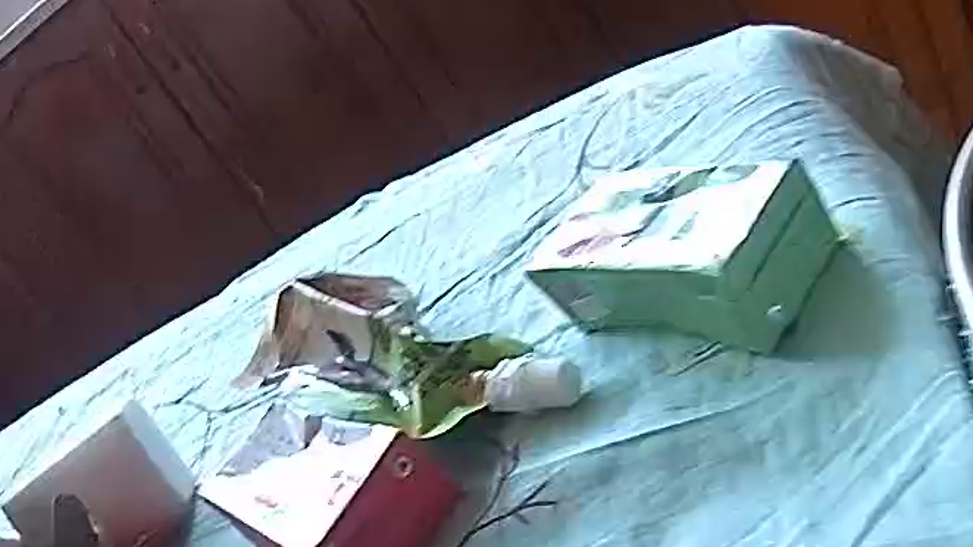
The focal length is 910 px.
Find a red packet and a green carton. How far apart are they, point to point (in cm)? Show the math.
Red packet: at (331, 499), depth ≈ 24.7 cm
Green carton: at (715, 253), depth ≈ 23.2 cm
Offset across the image ≈ 12.5 cm
Depth offset = 24.7 − 23.2 = 1.5 cm
Distance = √(offset across the image² + depth offset²) = √(12.5² + 1.5²) = 12.6 cm
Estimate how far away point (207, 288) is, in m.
1.529
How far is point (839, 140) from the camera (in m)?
0.308
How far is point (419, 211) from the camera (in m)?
0.445
